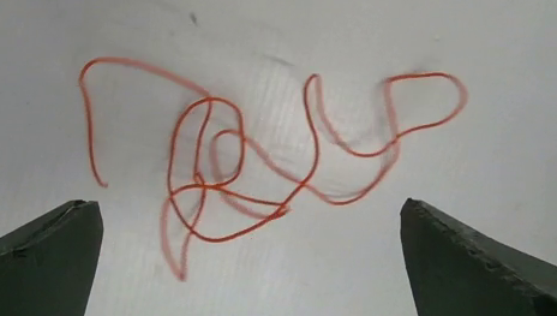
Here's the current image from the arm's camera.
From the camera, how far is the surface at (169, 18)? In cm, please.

About 25.7cm.

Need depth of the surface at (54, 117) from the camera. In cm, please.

About 25.4cm.

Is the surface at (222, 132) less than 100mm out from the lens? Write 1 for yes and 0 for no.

0

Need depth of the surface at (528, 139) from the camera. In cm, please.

About 32.2cm.

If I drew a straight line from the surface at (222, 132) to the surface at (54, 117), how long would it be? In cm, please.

About 8.5cm.

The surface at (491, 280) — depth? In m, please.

About 0.095m.

